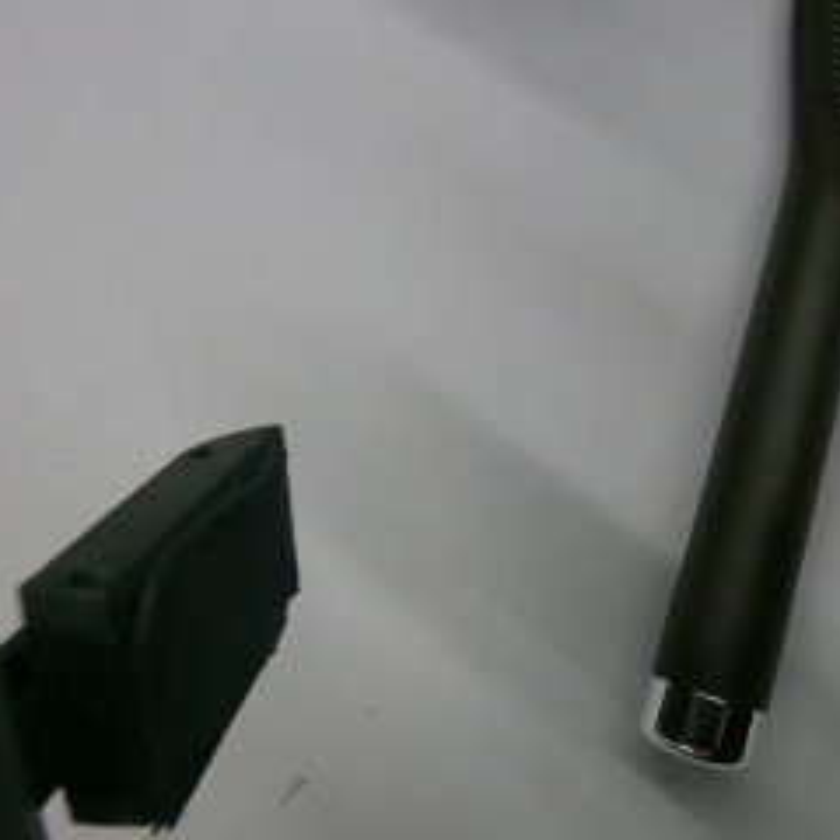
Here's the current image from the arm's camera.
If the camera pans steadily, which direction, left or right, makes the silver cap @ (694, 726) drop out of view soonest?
left
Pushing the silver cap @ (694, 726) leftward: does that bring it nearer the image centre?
yes
